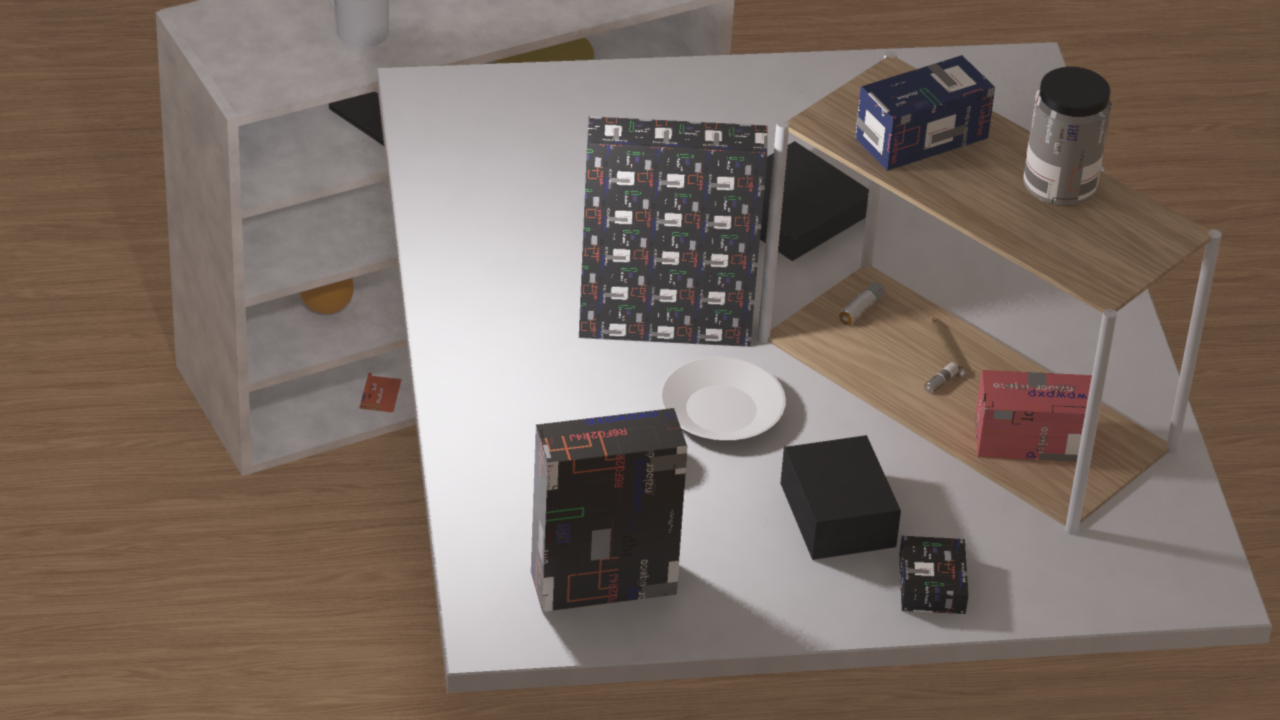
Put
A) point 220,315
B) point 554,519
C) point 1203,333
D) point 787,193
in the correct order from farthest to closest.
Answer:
point 1203,333 → point 220,315 → point 787,193 → point 554,519

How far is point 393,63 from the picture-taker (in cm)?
490.3

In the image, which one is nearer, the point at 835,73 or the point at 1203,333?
the point at 835,73

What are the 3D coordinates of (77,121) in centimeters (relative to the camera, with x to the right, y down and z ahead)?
(-96.3, -40.8, 587.8)

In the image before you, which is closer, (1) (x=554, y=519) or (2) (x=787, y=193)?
(1) (x=554, y=519)

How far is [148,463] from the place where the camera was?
5.243 metres

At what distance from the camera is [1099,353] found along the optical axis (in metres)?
3.674

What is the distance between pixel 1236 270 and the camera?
5715mm

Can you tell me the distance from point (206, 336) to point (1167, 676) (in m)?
1.522

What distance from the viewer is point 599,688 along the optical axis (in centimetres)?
493.1

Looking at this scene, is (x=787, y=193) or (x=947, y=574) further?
(x=787, y=193)

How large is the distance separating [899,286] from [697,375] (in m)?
0.307

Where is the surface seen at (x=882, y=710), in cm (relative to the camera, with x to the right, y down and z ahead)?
(34.8, 50.3, 492.3)

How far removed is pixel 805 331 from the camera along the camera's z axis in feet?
13.392

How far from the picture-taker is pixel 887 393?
4005 millimetres

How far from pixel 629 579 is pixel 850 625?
245mm

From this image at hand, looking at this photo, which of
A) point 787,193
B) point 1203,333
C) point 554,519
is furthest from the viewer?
point 1203,333

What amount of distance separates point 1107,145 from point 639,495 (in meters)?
2.515

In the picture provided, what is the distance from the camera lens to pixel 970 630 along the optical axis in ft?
12.229

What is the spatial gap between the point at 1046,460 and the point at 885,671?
43.72 inches

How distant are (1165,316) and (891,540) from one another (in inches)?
75.50

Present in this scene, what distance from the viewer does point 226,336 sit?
200.65 inches

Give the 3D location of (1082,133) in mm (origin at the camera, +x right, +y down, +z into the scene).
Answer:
(477, -244, 3705)
